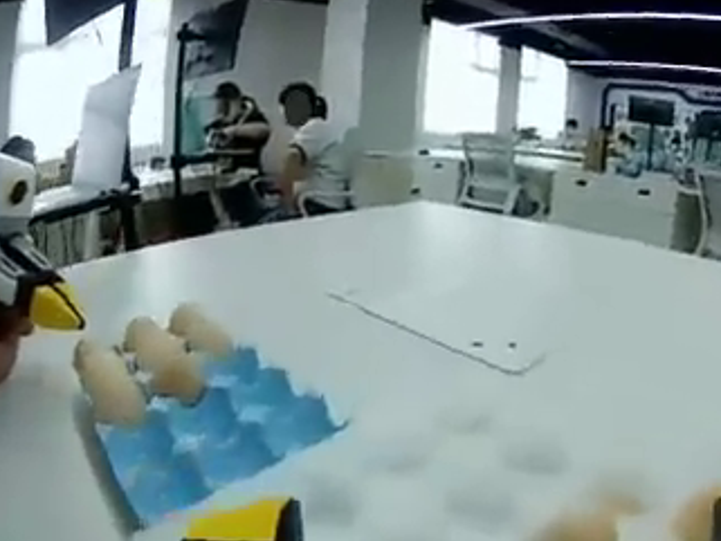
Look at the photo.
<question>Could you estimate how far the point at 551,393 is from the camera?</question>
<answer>Its depth is about 0.34 meters.</answer>
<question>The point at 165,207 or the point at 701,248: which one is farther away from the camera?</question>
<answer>The point at 165,207, I'd say.</answer>
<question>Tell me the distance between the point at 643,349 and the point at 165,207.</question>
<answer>Somewhere around 2.19 meters.</answer>
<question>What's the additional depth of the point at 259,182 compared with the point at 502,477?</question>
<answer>It's 2.35 meters deeper.</answer>
